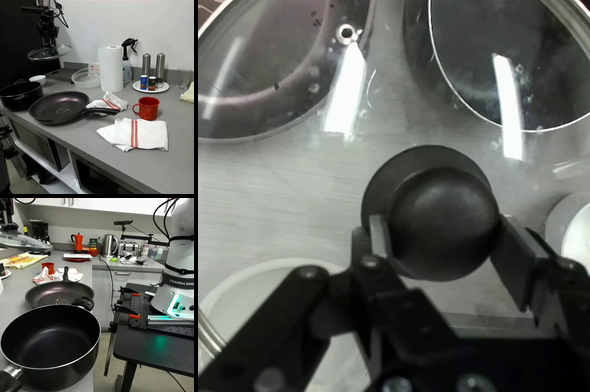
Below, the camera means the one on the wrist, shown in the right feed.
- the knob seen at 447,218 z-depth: 6.1 inches.
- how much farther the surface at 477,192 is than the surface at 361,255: 1.0 inches.
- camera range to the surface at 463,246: 6.2 inches.
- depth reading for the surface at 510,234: 6.1 inches.
